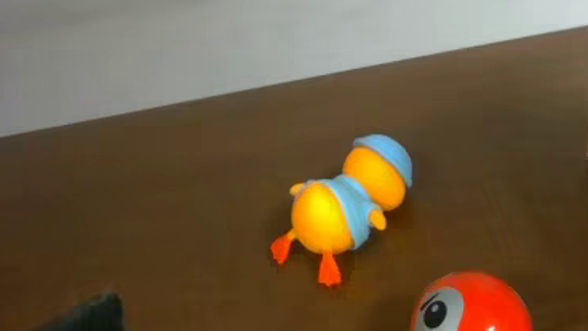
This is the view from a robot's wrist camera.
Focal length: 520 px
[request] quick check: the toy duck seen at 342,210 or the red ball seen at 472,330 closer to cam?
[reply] red ball
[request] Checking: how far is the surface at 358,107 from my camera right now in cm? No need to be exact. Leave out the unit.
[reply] 54
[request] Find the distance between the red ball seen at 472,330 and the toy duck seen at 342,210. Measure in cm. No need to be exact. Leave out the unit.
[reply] 13
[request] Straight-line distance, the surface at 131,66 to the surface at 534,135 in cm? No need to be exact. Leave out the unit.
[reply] 46
